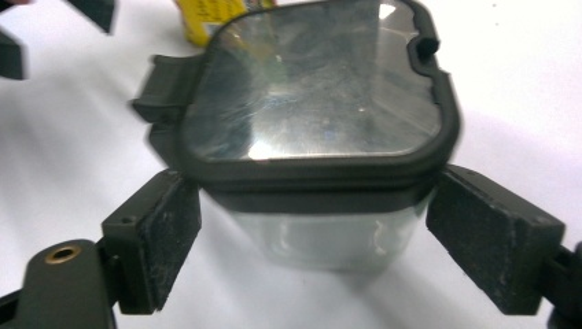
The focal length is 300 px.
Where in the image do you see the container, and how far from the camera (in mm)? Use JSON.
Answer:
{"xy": [312, 137], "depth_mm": 79}

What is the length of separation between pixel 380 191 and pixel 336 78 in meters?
0.038

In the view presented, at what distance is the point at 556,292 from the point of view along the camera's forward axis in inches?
2.39

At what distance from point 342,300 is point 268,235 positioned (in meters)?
0.047

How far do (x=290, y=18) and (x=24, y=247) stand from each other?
0.204 m

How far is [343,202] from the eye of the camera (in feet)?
0.254

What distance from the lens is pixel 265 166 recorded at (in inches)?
2.97

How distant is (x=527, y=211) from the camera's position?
65 mm

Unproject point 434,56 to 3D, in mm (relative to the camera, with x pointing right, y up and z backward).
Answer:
(43, 32, -88)

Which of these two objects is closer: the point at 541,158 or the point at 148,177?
the point at 541,158

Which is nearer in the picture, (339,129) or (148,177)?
(339,129)

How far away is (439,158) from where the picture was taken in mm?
71

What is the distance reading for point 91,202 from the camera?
0.188 meters

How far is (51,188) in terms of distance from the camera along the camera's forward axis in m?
0.200

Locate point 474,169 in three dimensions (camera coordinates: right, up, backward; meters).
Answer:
(0.094, -0.003, -0.152)

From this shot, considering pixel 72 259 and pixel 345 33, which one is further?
pixel 345 33

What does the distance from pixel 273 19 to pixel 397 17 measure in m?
0.044

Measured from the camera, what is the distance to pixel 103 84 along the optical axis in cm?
25.3
